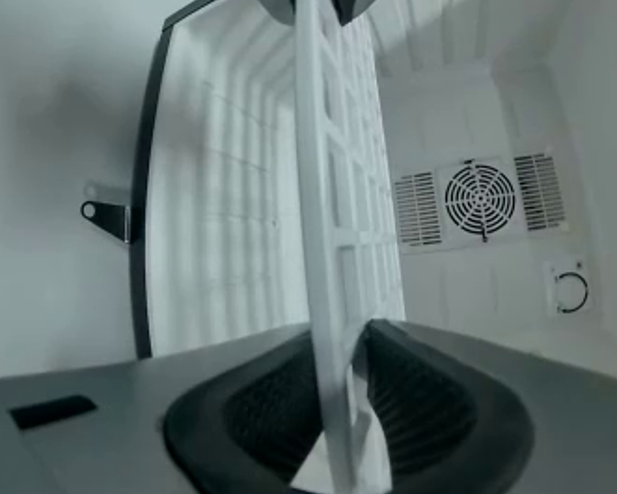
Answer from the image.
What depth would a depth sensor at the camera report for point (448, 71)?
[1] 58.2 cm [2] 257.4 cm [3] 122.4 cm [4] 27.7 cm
4
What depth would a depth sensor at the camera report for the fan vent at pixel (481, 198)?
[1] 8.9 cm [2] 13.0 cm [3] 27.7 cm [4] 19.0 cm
3
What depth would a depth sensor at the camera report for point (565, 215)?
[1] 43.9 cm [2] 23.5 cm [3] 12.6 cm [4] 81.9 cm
2
